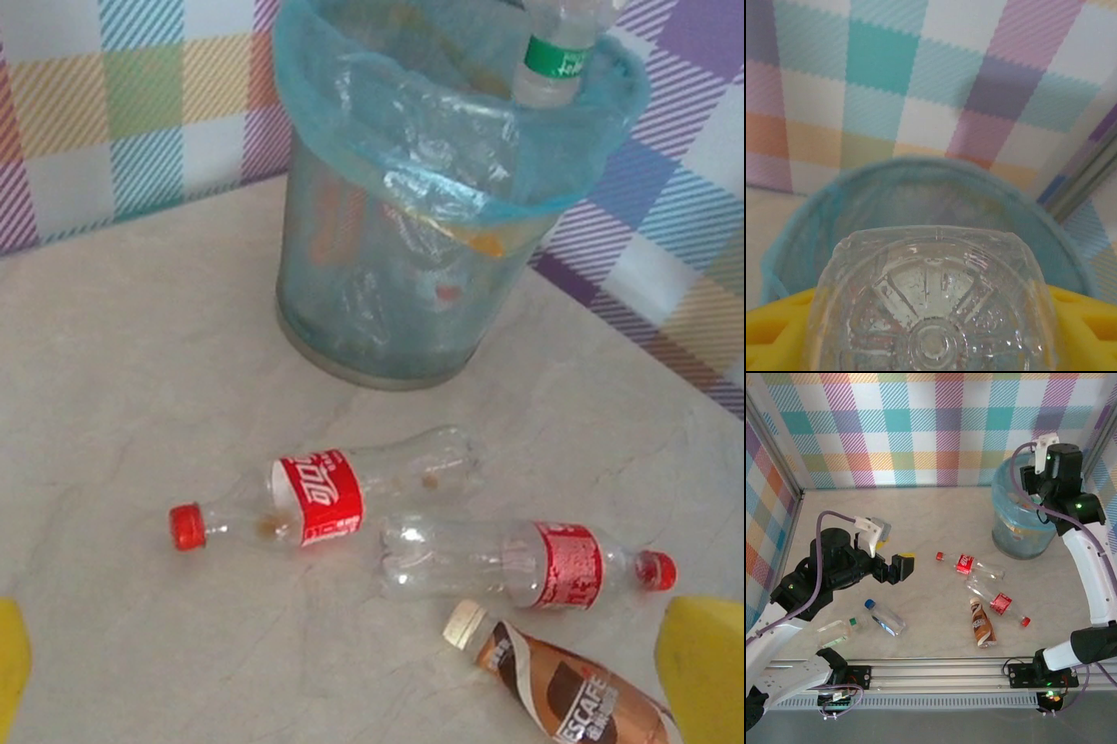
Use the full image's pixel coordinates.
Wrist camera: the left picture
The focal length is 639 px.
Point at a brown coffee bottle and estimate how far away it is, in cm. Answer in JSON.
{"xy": [574, 713], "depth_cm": 38.3}
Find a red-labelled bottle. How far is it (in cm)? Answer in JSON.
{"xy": [323, 495], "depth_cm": 44.0}
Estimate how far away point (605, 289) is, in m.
0.803
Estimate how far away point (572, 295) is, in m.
0.840
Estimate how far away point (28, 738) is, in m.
0.361
